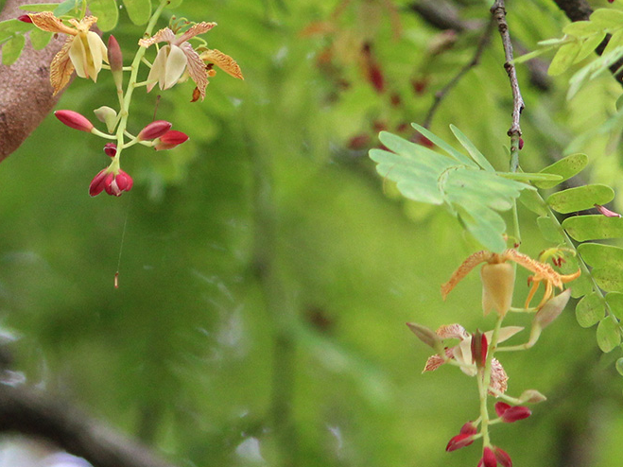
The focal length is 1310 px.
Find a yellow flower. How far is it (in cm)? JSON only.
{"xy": [519, 260], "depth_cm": 28.3}
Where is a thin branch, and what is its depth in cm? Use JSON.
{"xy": [505, 41], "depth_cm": 30.9}
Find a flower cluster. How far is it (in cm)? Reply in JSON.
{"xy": [493, 340], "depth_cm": 28.8}
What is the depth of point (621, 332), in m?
0.314
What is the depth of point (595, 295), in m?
0.316
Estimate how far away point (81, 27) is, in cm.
29.9
